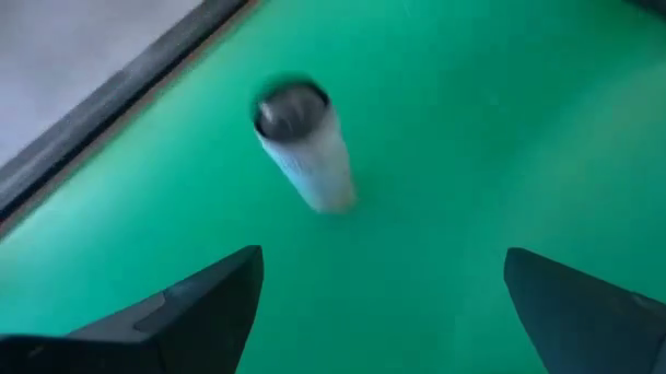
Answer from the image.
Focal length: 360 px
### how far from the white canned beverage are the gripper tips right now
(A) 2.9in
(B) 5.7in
B

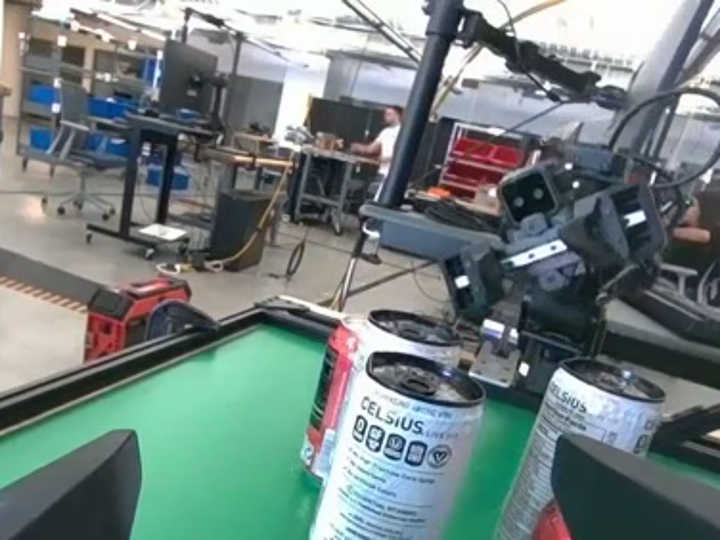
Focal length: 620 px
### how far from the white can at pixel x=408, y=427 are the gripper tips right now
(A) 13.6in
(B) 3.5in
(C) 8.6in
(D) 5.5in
D

